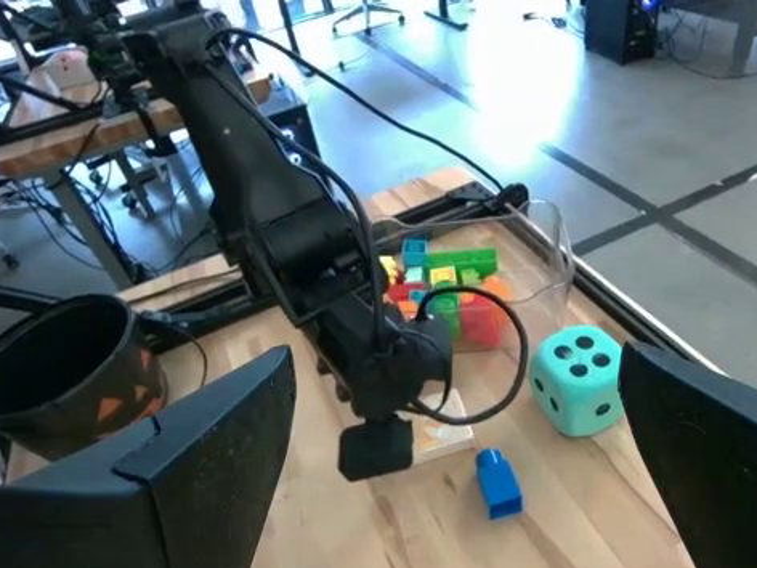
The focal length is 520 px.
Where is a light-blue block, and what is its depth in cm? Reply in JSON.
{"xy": [574, 363], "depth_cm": 50.6}
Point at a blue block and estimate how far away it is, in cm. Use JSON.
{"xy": [499, 488], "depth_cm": 47.3}
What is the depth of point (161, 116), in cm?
148.8
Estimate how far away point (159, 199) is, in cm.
285.2
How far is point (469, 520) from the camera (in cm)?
48.8
